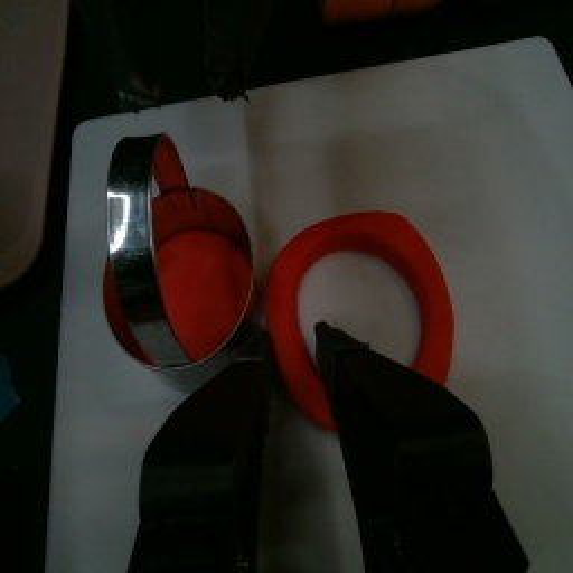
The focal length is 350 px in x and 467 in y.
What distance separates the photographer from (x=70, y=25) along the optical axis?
21.6cm

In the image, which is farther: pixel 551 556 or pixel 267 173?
pixel 267 173

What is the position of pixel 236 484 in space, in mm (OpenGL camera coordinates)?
(-10, -31, -72)

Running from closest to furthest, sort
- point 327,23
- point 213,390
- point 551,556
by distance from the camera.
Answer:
point 213,390 < point 551,556 < point 327,23

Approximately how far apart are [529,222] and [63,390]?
0.730ft

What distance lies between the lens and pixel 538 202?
0.169m

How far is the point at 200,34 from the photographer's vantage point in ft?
0.682

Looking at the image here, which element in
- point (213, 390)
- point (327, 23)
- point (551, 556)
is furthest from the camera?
point (327, 23)

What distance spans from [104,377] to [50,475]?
0.035 m

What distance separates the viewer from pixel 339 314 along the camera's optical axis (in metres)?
0.157

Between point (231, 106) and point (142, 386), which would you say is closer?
point (142, 386)

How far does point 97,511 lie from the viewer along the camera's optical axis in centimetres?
13.9

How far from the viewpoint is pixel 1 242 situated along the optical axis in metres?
0.174

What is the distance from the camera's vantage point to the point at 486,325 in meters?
0.153

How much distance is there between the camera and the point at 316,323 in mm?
146

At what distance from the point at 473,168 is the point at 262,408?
139 mm

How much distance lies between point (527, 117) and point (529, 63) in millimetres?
29

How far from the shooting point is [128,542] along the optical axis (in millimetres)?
135

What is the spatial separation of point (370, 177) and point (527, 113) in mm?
90

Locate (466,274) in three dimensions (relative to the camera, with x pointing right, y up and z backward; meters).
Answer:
(0.083, 0.005, -0.160)

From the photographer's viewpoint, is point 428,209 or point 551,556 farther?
point 428,209

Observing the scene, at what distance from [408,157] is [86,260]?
0.166 m

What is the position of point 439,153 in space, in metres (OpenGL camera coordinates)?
(0.079, 0.052, -0.179)
